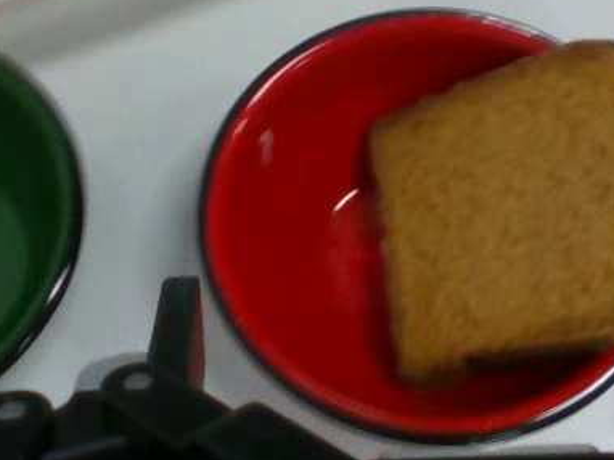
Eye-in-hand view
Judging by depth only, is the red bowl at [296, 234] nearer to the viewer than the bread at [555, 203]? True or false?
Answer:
False.
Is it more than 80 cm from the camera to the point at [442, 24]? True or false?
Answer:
False.
